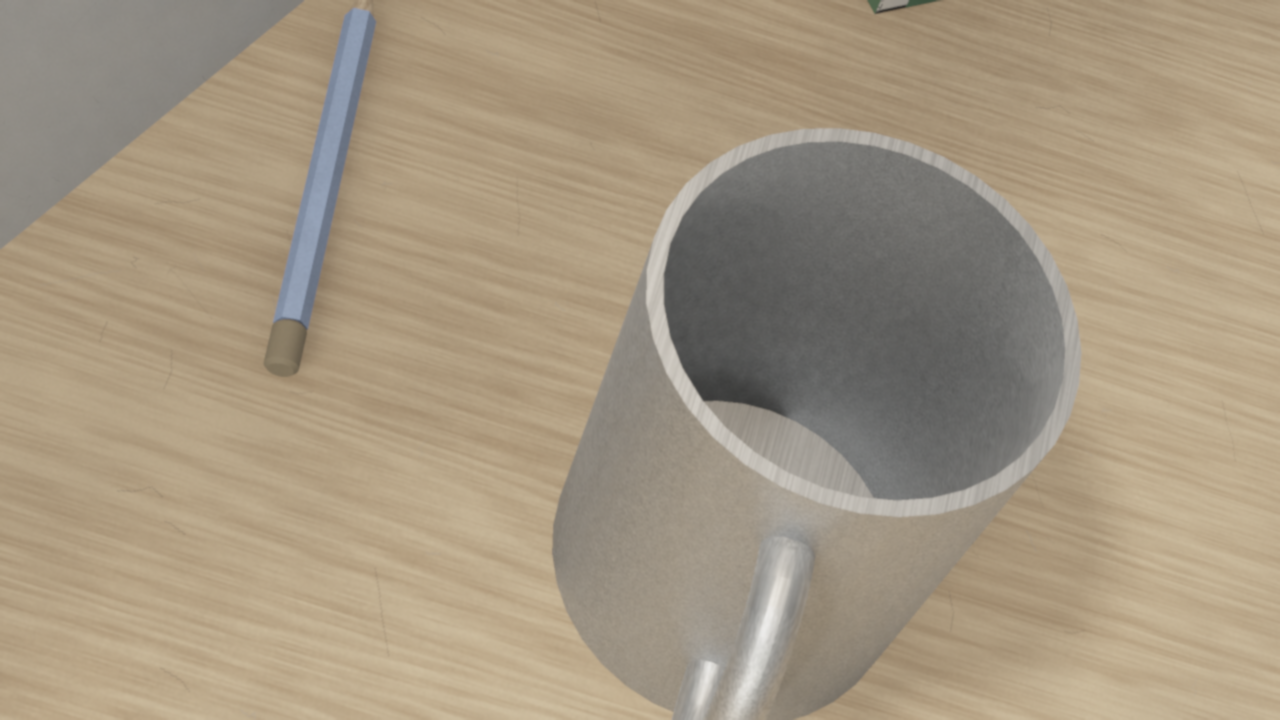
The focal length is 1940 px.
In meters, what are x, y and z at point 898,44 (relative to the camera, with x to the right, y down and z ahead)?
(0.069, -0.084, 0.517)

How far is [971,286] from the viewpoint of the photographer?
37.7cm

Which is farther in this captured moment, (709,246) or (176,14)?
(176,14)

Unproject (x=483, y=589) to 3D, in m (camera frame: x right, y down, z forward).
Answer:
(-0.034, 0.049, 0.417)

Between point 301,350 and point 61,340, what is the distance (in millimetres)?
52

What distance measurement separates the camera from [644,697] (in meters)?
0.41

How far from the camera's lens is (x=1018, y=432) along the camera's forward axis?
36.2 cm

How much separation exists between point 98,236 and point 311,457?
0.07 meters

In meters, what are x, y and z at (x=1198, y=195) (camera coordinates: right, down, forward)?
(0.147, -0.043, 0.511)

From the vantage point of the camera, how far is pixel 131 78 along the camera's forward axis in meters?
0.44

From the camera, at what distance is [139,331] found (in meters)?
0.43

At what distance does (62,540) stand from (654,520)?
0.432 feet

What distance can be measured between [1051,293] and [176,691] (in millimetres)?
191

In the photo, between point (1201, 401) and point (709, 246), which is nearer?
point (709, 246)

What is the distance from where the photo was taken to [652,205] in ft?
1.56

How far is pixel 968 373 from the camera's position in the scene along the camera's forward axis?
1.275ft

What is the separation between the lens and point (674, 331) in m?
0.41

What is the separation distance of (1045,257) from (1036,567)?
0.11 m

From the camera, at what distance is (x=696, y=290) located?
39.4 cm

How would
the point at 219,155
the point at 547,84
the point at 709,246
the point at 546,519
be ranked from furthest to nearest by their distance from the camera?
the point at 547,84, the point at 219,155, the point at 546,519, the point at 709,246

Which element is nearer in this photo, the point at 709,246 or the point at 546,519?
the point at 709,246

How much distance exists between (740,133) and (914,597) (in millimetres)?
163

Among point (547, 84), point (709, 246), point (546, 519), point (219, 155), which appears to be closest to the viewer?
point (709, 246)
